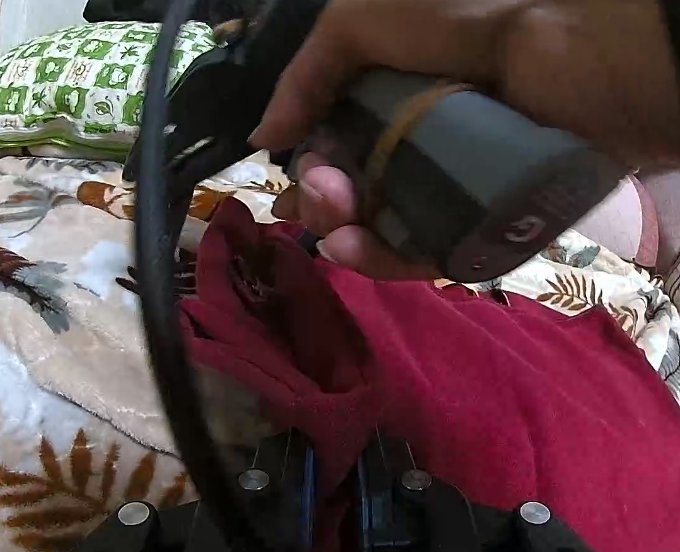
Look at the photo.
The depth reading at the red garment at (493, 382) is 204 mm.
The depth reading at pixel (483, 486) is 148 mm.
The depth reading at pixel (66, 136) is 360 mm.
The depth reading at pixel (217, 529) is 59 mm.
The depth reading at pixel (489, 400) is 191 mm.
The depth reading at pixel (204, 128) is 151 mm.
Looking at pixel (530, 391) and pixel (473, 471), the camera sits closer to pixel (473, 471).
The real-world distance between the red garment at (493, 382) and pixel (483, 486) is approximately 69 mm.
